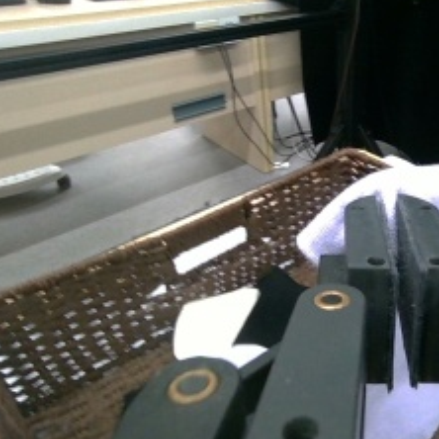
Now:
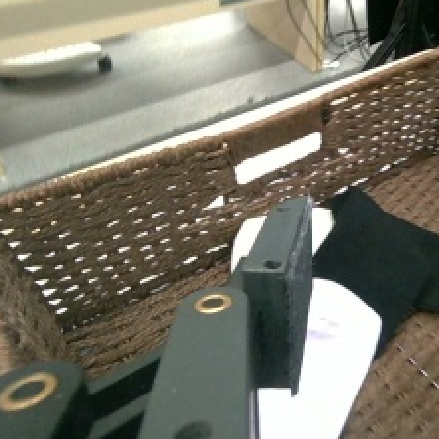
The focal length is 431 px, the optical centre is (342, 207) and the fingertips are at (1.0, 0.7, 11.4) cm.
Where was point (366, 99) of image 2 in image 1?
[281, 197]
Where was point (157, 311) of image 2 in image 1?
[108, 390]
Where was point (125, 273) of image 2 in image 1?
[80, 359]
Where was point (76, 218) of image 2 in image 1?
[40, 312]
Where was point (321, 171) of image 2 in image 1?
[249, 257]
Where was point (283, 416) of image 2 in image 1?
out of view
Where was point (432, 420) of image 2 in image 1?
out of view
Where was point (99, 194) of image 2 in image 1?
[60, 290]
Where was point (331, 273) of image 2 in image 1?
[255, 339]
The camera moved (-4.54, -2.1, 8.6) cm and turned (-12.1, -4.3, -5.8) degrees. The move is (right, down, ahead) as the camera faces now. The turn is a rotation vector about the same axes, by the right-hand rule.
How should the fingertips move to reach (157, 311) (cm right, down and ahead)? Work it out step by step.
Match in image 1: (108, 390)
Lens distortion: small
With the camera's turn undone = (108, 390) rotated by (12.1, 4.3, 5.8) degrees = (149, 265)
Parallax in y = 265 - 311 = -46 px
Pixels from centre = 265 - 207 = 58 px
Depth = (focal length * move down - pixels from centre * move ahead) / parallax = (431 * (-2.1) - 58 * 8.6) / (-46) = (-905.1 - 498.8) / (-46) = -1403.9 / (-46) = 30.5 cm
Right of the camera: about -13.2 cm
Down from the camera: about 7.4 cm
Offset = (right, down, depth) - fingertips = (-13.2, 7.4, 30.5) - (1.0, 0.7, 11.4) = (-14.2, 6.7, 19.1) cm
Would closing now pinch that exact spot? no
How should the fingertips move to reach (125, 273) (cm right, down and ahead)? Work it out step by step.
Match in image 1: (80, 359)
Lens distortion: small
With the camera's turn undone = (80, 359) rotated by (12.1, 4.3, 5.8) degrees = (124, 236)
Parallax in y = 236 - 273 = -37 px
Pixels from centre = 236 - 207 = 29 px
Depth = (focal length * move down - pixels from centre * move ahead) / parallax = (431 * (-2.1) - 29 * 8.6) / (-37) = (-905.1 - 249.4) / (-37) = -1154.5 / (-37) = 31.2 cm
Right of the camera = (x - centre x) * depth / focal length = (125 - 342) * 31.2 / 431 = -15.7 cm
Down from the camera = (y - centre y) * depth / focal length = (273 - 207) * 31.2 / 431 = 4.8 cm
Offset = (right, down, depth) - fingertips = (-15.7, 4.8, 31.2) - (1.0, 0.7, 11.4) = (-16.7, 4.1, 19.8) cm
Would closing now pinch that exact spot? no
